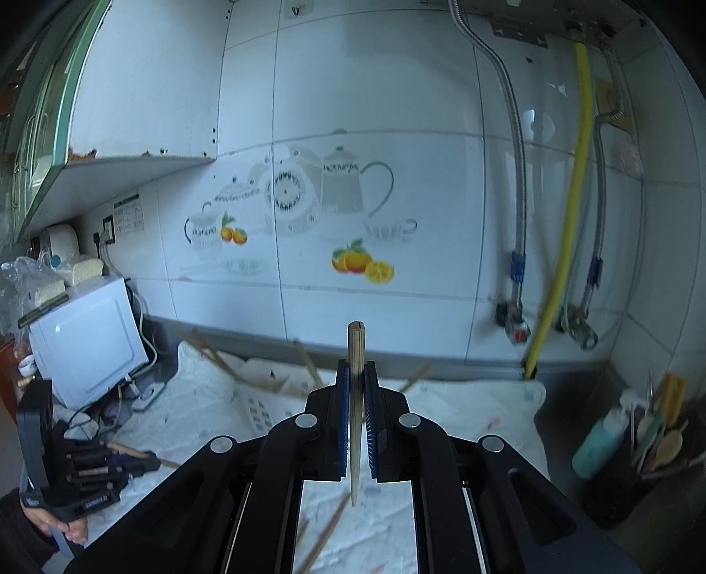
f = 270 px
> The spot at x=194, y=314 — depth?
approximately 566 millimeters
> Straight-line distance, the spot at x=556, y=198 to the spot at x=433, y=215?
approximately 206 millimeters
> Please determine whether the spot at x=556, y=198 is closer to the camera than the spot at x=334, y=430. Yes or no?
no
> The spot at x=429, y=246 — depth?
approximately 388 millimeters
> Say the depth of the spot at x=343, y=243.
approximately 419 millimeters
